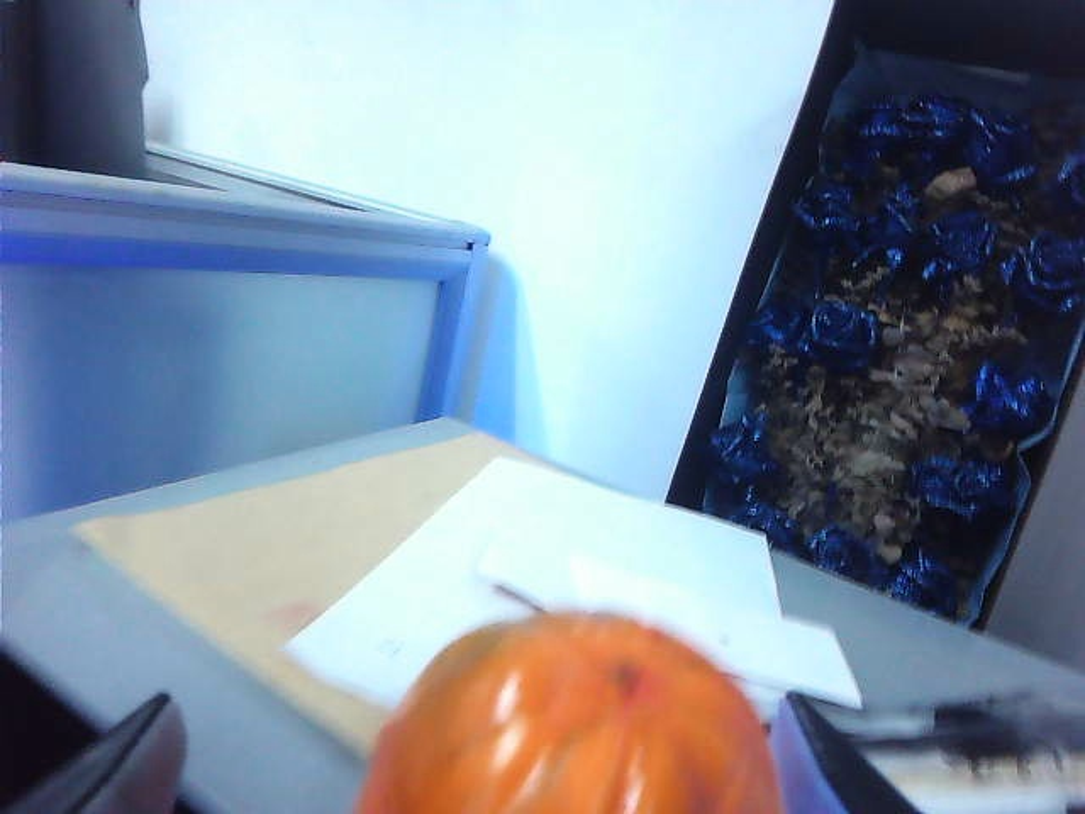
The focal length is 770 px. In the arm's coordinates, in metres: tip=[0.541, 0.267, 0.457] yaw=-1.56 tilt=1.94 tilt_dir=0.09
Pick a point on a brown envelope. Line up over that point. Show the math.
Brown envelope: pixel (255, 558)
Spot straight below the gripper: below the image
Gap right in the image ≈ -0.085 m
Gap up in the image ≈ 0.172 m
Image right, in the arm's axes = (cos(yaw), sin(yaw)) = (cos(-1.56), sin(-1.56)) = (0.011, -1.000)
Image up, in the arm's axes = (-sin(yaw), cos(yaw)) = (1.000, 0.011)
Move = gap right × image right + gap up × image up = -0.085 × (0.011, -1.000) + 0.172 × (1.000, 0.011) = (0.171, 0.087) m
New position = tip + move = (0.541, 0.267) + (0.171, 0.087) = (0.712, 0.354) m
Distance to move = √(0.171² + 0.087²) = 0.192 m
Lined up before moving (within 0.02 m)? 0.192 ≥ 0.02, so no
